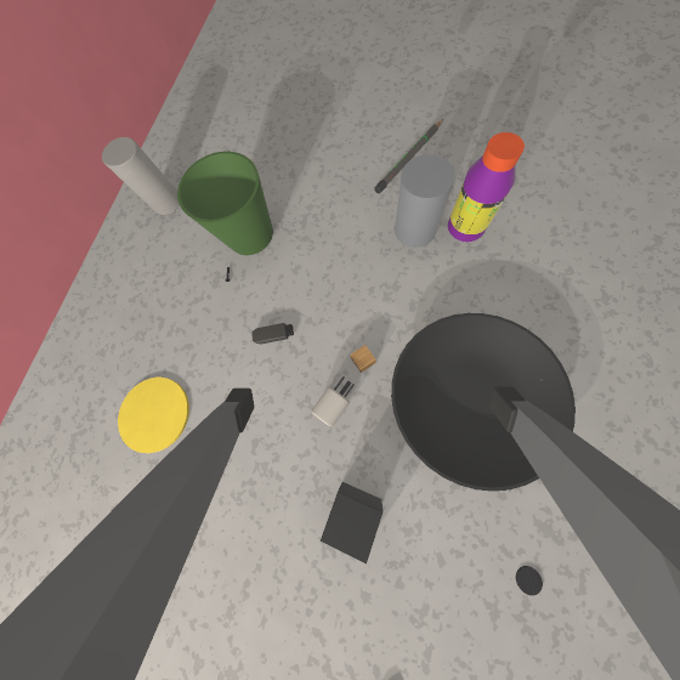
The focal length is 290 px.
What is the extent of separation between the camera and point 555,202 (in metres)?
0.355

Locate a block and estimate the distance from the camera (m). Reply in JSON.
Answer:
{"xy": [363, 358], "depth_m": 0.310}

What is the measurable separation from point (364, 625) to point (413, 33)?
77.0cm

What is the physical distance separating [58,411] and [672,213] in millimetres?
762

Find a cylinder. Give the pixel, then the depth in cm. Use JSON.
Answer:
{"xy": [423, 198], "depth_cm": 28.0}

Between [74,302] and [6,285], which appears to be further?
[6,285]

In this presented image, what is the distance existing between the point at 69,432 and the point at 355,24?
28.48 inches

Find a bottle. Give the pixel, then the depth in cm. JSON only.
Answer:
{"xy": [486, 187], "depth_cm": 27.6}

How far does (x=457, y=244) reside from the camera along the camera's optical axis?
0.354m

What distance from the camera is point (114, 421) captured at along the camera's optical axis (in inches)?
13.49

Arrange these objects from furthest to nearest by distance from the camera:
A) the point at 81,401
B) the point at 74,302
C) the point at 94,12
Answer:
1. the point at 94,12
2. the point at 74,302
3. the point at 81,401

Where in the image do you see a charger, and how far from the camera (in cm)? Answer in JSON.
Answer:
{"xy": [332, 403], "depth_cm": 28.4}

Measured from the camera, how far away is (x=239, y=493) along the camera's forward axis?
307mm

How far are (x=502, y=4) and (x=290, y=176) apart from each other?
0.434 m

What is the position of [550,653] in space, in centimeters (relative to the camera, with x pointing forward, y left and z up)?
(24.8, -18.0, -26.7)

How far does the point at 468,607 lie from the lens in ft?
0.859

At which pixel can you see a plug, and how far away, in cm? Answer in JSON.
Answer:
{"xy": [272, 333], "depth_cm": 33.9}

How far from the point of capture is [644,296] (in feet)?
1.034

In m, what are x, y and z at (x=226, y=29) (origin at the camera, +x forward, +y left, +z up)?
(0.504, 0.197, 0.538)

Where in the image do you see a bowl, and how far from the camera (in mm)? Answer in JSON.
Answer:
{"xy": [460, 391], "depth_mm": 306}

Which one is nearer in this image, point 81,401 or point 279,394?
point 279,394

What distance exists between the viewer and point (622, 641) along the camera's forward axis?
0.804ft

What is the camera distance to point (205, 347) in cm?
35.5
